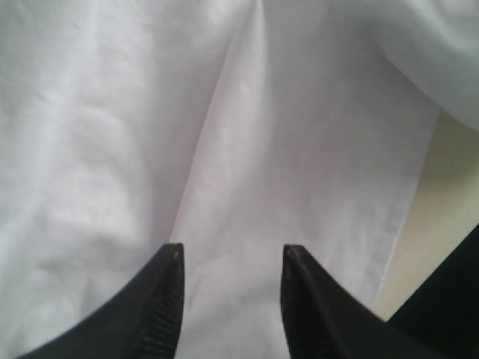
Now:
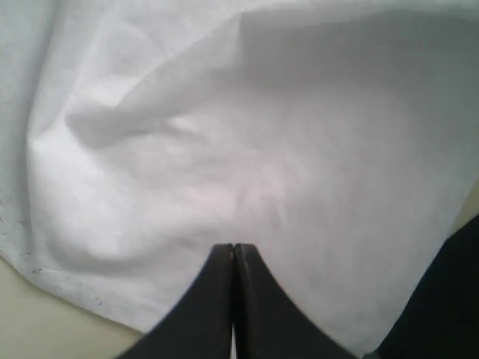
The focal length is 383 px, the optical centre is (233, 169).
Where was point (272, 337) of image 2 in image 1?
on the gripper
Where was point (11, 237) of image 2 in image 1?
out of view
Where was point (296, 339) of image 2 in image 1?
on the gripper
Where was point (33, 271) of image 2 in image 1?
out of view
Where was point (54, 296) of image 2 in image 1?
out of view
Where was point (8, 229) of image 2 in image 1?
out of view
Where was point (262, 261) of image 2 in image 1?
on the gripper
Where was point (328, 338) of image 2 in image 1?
on the gripper
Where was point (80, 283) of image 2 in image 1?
out of view
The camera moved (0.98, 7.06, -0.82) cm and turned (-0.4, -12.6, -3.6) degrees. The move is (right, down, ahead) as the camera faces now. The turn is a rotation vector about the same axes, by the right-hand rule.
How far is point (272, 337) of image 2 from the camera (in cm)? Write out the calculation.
In image 1: it moves with the camera, so can't triangulate
Estimated depth ≈ 7.0 cm
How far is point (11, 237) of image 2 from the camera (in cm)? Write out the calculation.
In image 1: out of view, so can't triangulate
Estimated depth ≈ 23.1 cm
